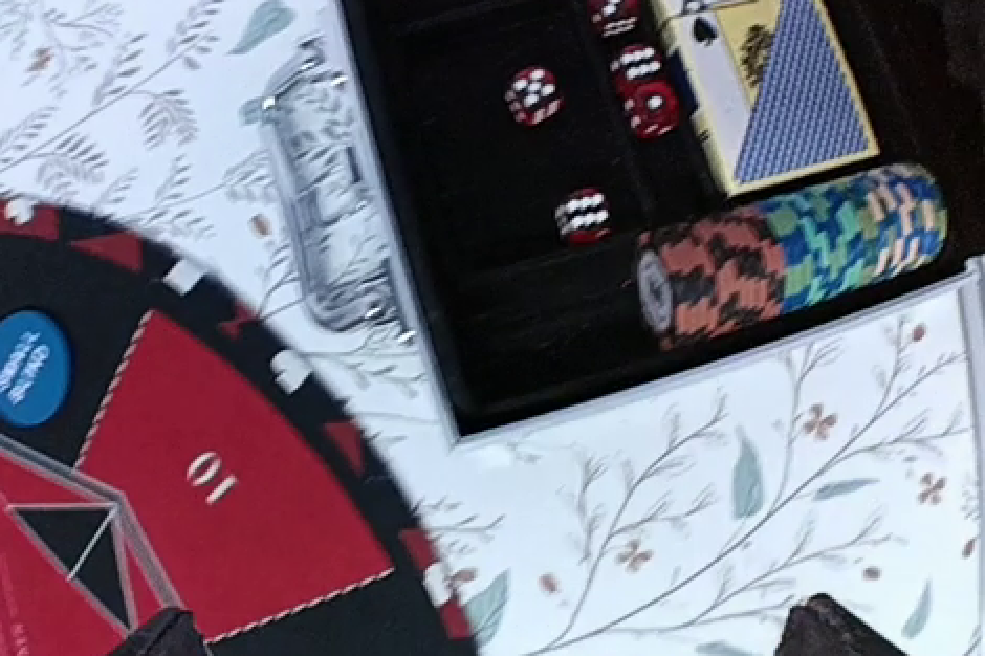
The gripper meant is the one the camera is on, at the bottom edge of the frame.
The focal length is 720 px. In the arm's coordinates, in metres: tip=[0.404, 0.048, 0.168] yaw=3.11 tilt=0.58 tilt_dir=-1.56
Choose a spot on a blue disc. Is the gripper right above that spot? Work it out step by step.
Blue disc: at (28, 357)
Spot straight below the gripper: (505, 491)
Error right in the image ≈ -0.201 m
Error up in the image ≈ 0.049 m
Image right, in the arm's axes = (cos(yaw), sin(yaw)) = (cos(3.11), sin(3.11)) = (-1.000, 0.032)
Image up, in the arm's axes = (-sin(yaw), cos(yaw)) = (-0.032, -1.000)
Move = error right · image right + error up · image up = -0.201 · (-1.000, 0.032) + 0.049 · (-0.032, -1.000) = (0.199, -0.055) m
Target = tip + move = (0.404, 0.048) + (0.199, -0.055) = (0.603, -0.007) m
Distance to move = √(0.199² + (-0.055)²) = 0.206 m
Lined up (within 0.02 m)? 0.206 ≥ 0.02, so no
